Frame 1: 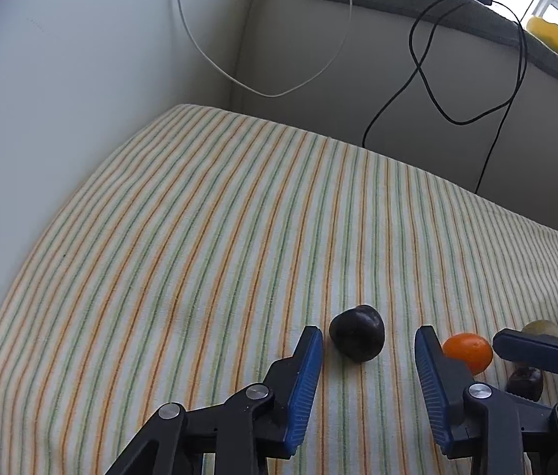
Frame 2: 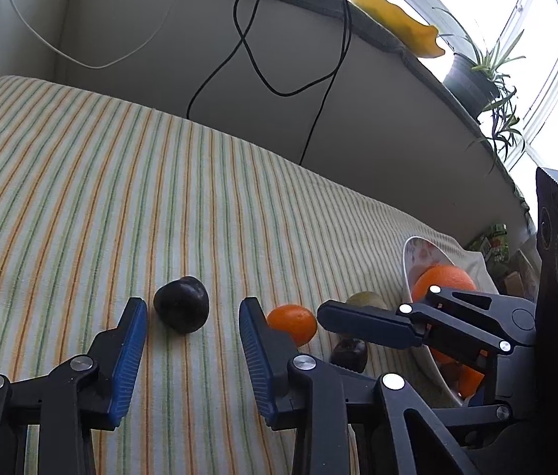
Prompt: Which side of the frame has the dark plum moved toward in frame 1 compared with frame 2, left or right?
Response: right

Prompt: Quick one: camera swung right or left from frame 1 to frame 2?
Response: right

